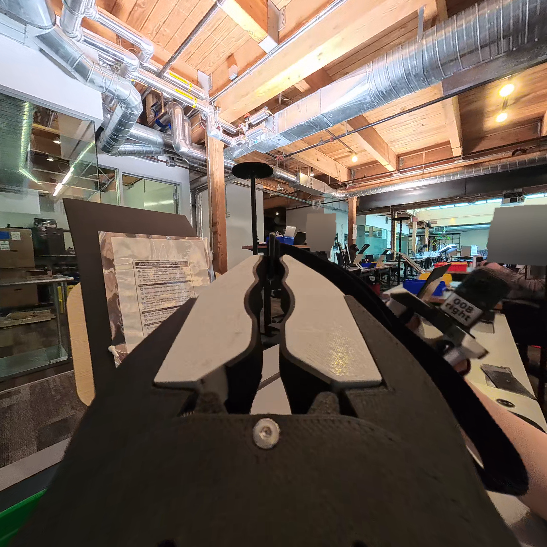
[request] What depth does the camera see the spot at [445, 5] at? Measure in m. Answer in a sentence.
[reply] The depth is 2.20 m.
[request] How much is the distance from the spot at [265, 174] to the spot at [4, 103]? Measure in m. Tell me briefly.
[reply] 2.99 m or so.
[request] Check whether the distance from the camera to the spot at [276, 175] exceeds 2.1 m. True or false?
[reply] True.
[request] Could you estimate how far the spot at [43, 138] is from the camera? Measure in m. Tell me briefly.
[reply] Close to 3.41 m.
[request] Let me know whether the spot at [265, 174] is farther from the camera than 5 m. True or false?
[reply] False.
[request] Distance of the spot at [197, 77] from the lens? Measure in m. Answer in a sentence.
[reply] I'd estimate 2.96 m.
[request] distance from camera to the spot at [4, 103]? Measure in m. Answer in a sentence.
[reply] The spot at [4, 103] sits about 2.51 m away.
